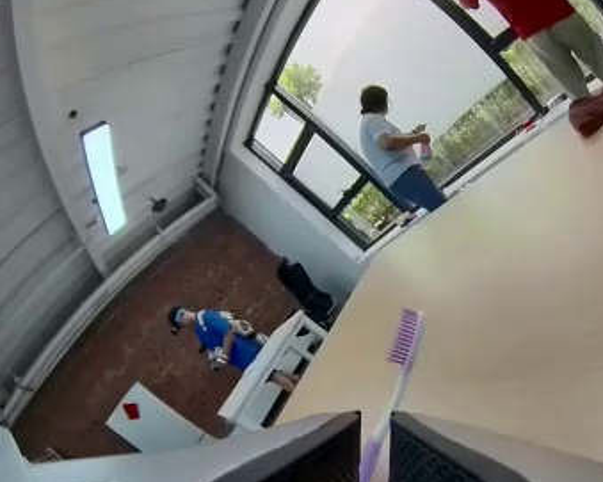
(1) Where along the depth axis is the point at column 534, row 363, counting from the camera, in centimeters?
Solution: 14.7
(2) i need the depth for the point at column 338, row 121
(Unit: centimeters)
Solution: 265.8
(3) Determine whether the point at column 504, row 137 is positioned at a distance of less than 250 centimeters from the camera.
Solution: Yes.
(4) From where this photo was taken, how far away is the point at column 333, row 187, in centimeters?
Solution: 316.8
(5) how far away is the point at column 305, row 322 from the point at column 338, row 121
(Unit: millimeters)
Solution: 1999
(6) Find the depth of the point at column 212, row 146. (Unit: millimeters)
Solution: 3309
